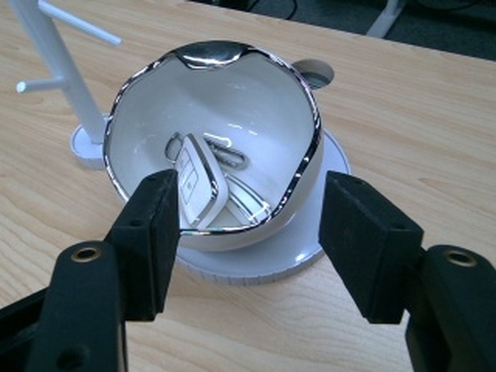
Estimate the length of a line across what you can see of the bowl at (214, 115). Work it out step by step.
Physical span ≈ 13.0 cm
Opposite edges: (135, 74), (299, 207)
Apparent span = √((299 − 135)² + (207 − 74)²) = 211 px
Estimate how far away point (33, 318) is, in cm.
6.7
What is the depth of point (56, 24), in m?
0.471
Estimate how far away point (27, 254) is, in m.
0.271
